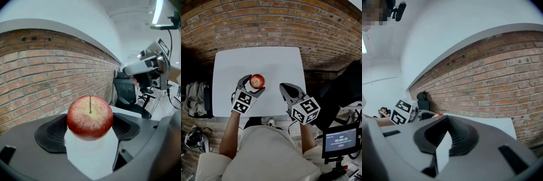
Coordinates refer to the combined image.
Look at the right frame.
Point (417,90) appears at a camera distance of 123.3 cm.
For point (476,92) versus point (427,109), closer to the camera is point (476,92).
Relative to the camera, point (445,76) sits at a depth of 60.4 cm.
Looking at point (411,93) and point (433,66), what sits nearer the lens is point (433,66).
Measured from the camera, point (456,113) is 63.9 cm away.
